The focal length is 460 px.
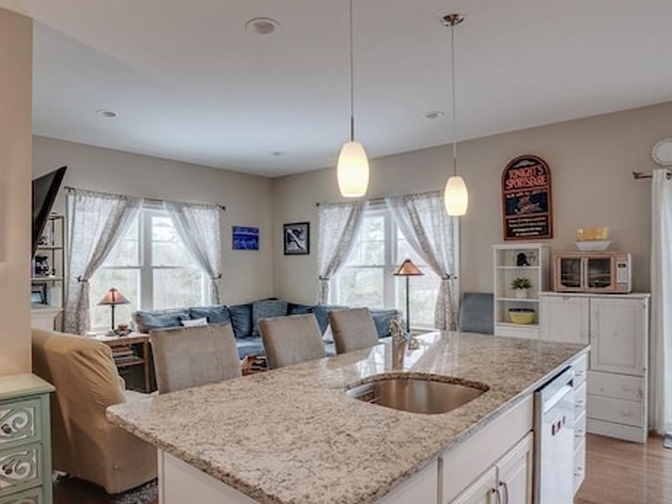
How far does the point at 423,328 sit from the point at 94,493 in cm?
373

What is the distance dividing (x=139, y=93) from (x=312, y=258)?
3.34 m

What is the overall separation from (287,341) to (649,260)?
130 inches

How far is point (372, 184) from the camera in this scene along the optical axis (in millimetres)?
5812

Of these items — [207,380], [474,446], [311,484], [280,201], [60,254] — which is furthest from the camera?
[280,201]

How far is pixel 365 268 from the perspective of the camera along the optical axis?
5.96 m

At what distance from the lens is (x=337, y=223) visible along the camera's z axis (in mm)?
6050

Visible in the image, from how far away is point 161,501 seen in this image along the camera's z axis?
138 cm

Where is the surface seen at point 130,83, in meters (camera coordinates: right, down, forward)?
(-1.49, -1.21, 3.31)

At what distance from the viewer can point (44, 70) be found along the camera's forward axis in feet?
10.00

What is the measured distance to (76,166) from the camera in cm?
476

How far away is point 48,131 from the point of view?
4381 mm

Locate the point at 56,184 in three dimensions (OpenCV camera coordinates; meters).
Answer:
(-1.67, -0.40, 2.67)

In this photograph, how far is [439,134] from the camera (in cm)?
487

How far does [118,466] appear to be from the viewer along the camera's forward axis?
2587 millimetres

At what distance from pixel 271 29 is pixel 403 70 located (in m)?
1.01

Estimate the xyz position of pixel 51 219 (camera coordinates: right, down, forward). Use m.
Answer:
(-2.87, -0.33, 4.51)

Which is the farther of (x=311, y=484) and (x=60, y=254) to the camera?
(x=60, y=254)

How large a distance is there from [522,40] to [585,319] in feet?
7.85

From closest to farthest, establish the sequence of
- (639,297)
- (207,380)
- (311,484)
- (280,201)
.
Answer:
(311,484) < (207,380) < (639,297) < (280,201)

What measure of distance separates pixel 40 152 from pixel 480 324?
4.77 m

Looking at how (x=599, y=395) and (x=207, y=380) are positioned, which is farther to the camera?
(x=599, y=395)

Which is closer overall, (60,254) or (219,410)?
(219,410)
